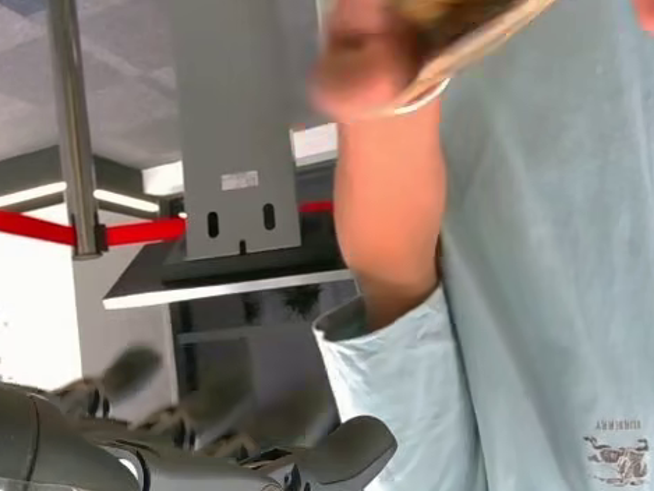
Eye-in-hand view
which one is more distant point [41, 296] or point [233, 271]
Point [41, 296].

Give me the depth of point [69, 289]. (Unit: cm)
267.6 centimetres.

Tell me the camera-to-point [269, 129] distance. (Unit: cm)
108.8 centimetres.

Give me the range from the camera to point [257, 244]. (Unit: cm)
102.6 centimetres.

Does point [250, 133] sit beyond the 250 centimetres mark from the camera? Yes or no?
No.

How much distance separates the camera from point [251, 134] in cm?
108.5 centimetres.

